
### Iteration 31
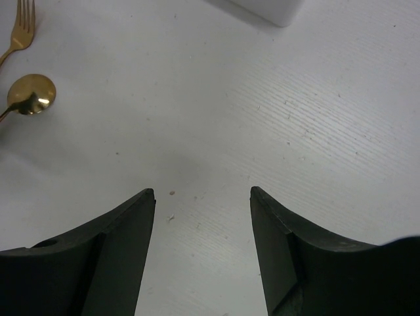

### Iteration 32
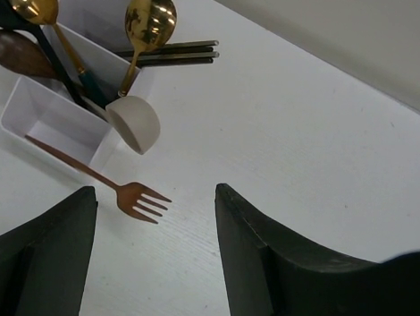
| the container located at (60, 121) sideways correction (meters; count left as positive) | 0.109 |
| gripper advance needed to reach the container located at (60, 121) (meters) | 0.183 |
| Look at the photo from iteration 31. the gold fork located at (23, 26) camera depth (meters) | 0.260 |
